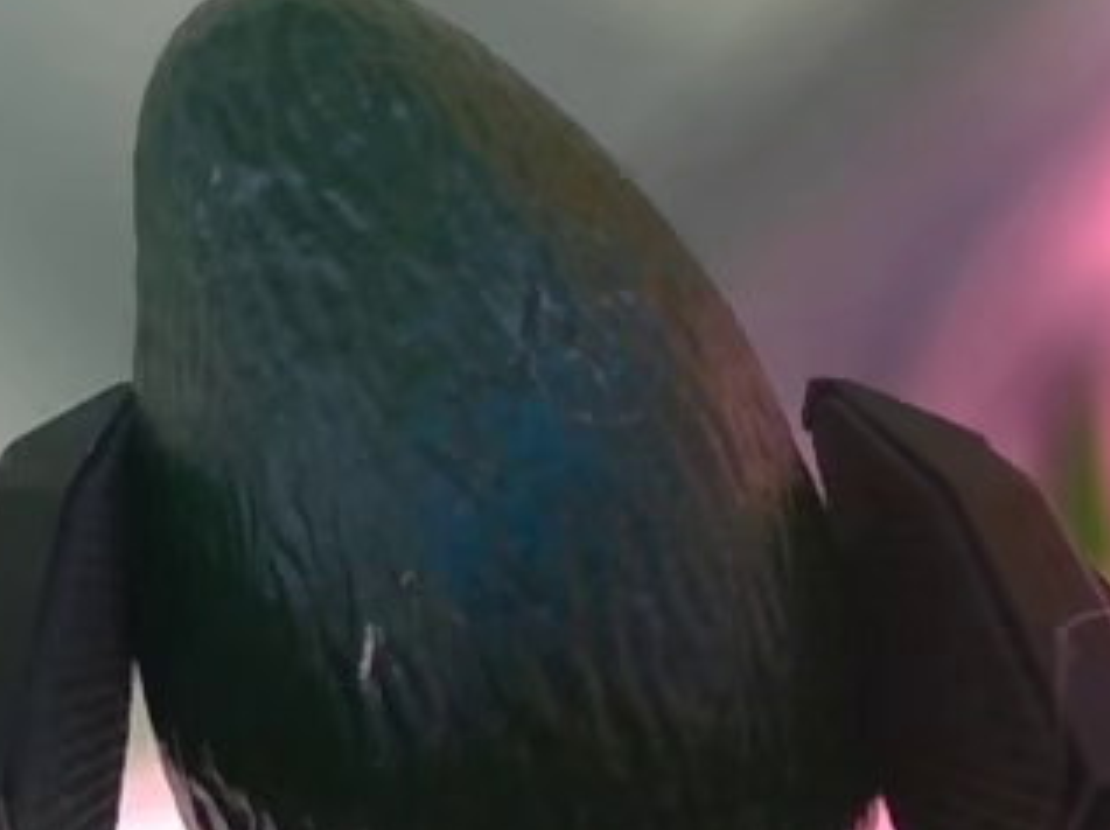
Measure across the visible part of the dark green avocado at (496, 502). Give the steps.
Real span ≈ 5.2 cm
Opposite edges: (138, 502), (817, 502)
Span in the image = 817 - 138 = 679 px
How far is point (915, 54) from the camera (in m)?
0.172
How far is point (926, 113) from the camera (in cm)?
17.4
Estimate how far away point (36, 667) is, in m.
0.086
